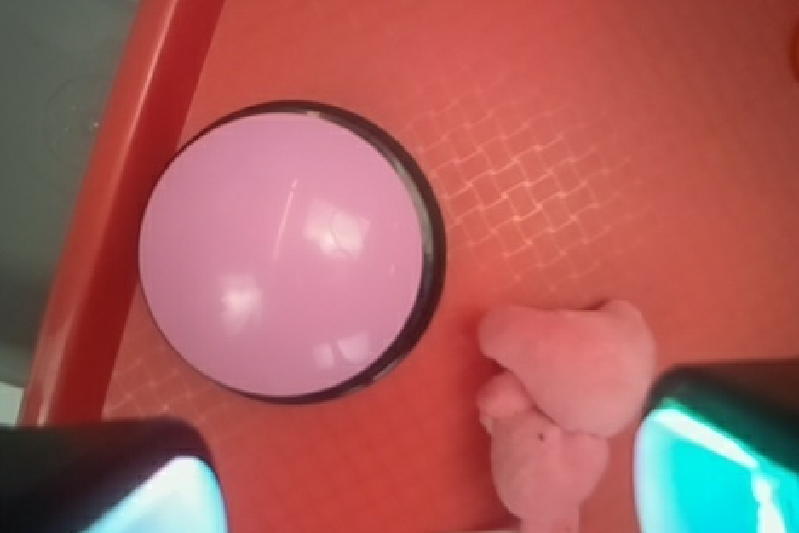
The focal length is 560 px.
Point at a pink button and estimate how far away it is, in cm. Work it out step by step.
Location: (292, 256)
Edge pixels: (158, 321), (427, 186)
Size in the image = √((427 − 158)² + (321 − 186)²) = 301 px
Real size ≈ 8.0 cm
Depth = focal length × real size / size in the image = 560 × 8.0 / 301 = 14.9 cm
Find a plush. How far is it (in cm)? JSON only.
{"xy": [569, 389], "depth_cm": 14.6}
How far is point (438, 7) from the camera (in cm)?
17.7
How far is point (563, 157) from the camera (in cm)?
18.1
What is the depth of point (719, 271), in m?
0.19
